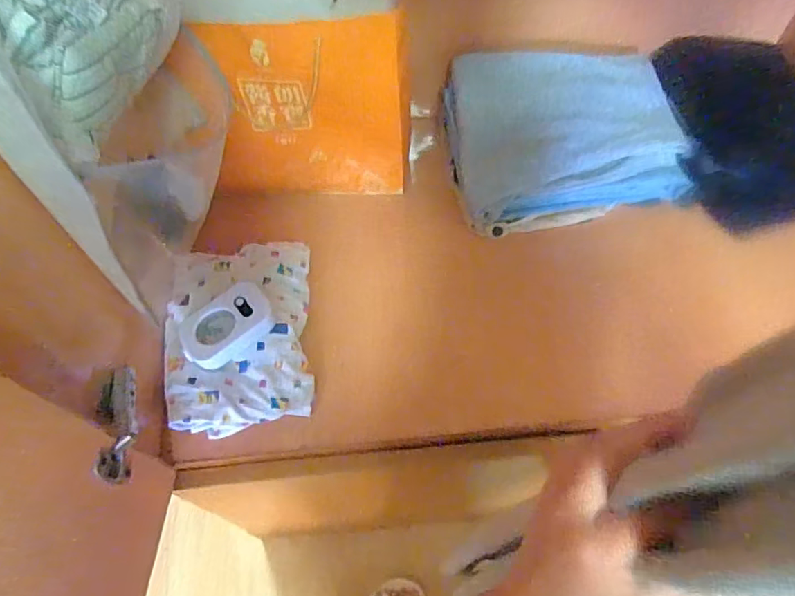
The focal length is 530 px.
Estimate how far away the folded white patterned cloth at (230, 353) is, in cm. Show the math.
Opposite edges: (242, 247), (241, 431)
Actual size ≈ 23.8 cm
Size in the image = sqrt((242 - 241)^2 + (431 - 247)^2) = 184 px
Distance from the camera = focal length * actual size / size in the image = 530 * 23.8 / 184 = 68.6 cm
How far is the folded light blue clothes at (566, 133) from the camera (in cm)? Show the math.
Opposite edges: (445, 139), (689, 139)
Actual size ≈ 36.1 cm
Size in the image = 689 - 445 = 244 px
Distance from the camera = focal length * actual size / size in the image = 530 * 36.1 / 244 = 78.4 cm
